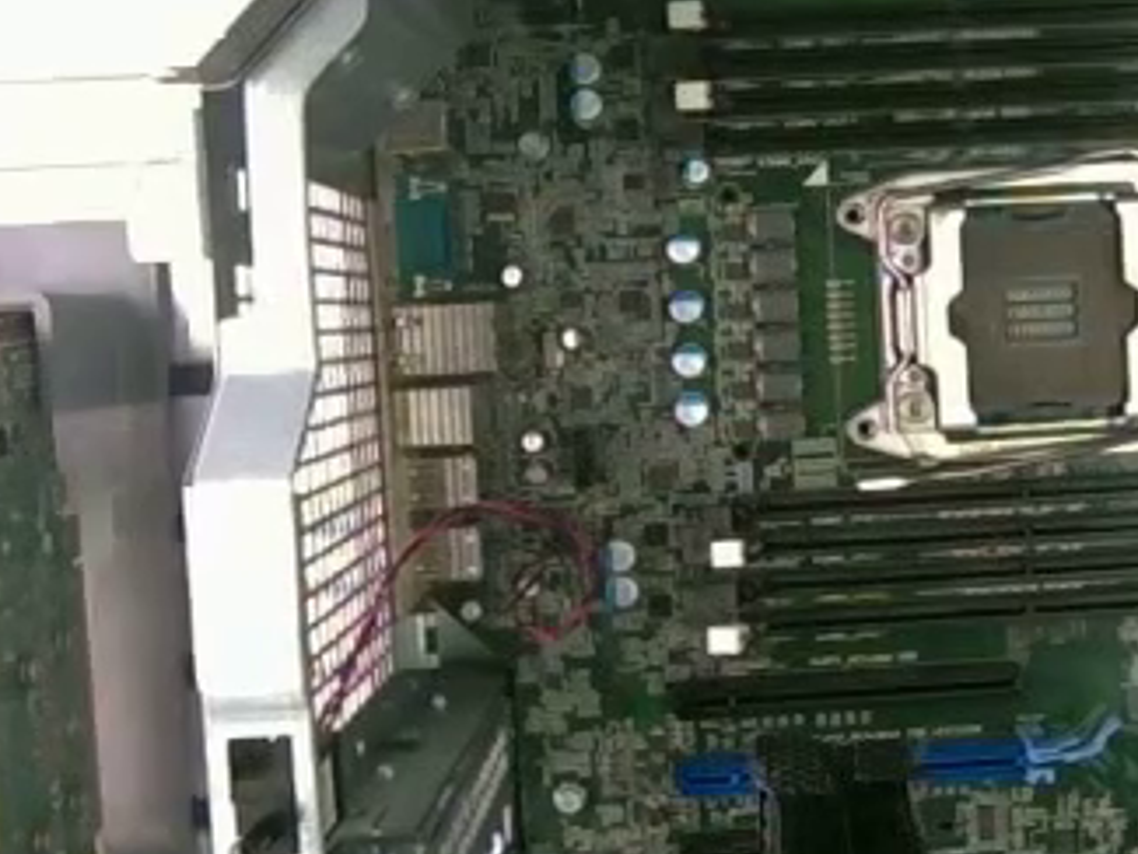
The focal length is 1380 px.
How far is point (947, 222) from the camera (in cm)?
35.3
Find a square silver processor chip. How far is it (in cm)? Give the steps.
Location: (1048, 292)
Endpoints: (1028, 168), (1047, 447)
Apparent size = sqrt((1047 - 1028)**2 + (447 - 168)**2) = 280 px
Real size ~ 7.3 cm
Distance = focal length * real size / apparent size = 1380 * 7.3 / 280 = 36.0 cm
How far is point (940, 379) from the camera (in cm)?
35.4
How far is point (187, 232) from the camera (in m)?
0.220
